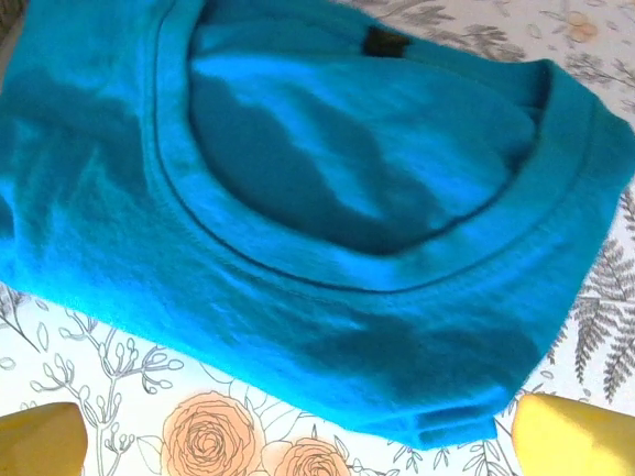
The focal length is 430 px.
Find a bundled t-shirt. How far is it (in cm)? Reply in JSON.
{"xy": [100, 219], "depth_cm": 14.8}
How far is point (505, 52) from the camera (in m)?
0.206
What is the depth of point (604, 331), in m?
0.175
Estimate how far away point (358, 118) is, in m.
0.148
